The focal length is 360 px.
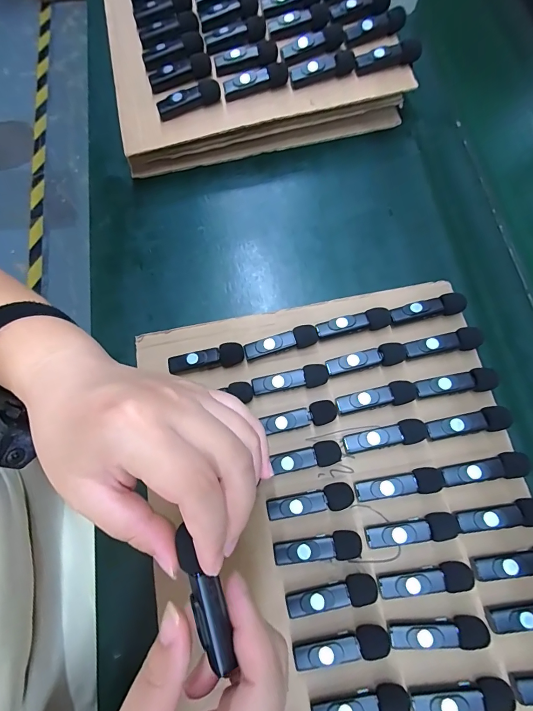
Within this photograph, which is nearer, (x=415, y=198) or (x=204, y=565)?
(x=204, y=565)

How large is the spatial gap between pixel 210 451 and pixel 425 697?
0.240 m

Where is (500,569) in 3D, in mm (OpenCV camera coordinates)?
(165, 151, 254)

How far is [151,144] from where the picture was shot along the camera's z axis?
0.360 meters

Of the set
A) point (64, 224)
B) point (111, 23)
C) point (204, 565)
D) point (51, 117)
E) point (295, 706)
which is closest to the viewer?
point (204, 565)

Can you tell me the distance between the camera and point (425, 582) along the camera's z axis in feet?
0.834

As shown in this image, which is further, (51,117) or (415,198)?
(51,117)

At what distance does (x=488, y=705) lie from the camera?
233 millimetres

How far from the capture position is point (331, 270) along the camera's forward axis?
351 mm

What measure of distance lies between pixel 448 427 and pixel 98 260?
0.359m

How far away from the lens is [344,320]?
31.5cm

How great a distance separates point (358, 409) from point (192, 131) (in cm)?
31.2

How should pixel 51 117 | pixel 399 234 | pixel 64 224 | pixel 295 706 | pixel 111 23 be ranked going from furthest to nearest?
pixel 51 117 > pixel 64 224 > pixel 111 23 > pixel 399 234 > pixel 295 706

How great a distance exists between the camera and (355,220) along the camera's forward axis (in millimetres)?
368

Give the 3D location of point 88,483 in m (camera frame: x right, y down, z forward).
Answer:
(-0.081, 0.058, 0.164)

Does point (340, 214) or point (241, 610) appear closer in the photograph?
point (241, 610)

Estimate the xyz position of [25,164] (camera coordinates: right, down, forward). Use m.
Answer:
(-0.871, -0.691, 1.308)

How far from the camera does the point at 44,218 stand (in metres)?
1.242

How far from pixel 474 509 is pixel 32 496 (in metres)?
0.361

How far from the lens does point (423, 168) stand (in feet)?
1.253

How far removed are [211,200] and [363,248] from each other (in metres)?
0.169

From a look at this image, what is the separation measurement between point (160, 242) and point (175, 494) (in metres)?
0.297

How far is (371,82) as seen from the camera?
36.0 centimetres
